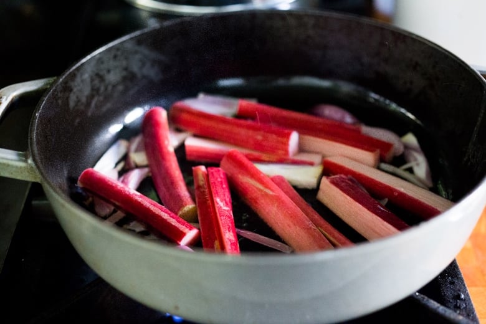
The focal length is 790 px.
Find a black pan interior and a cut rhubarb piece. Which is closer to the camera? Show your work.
Black pan interior: pixel (270, 79), depth ≈ 51.9 cm
Cut rhubarb piece: pixel (315, 126), depth ≈ 46.5 cm
Comparison: 46.5 < 51.9
Answer: cut rhubarb piece
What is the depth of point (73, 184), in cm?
43.2
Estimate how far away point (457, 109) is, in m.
0.449
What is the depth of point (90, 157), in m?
0.456
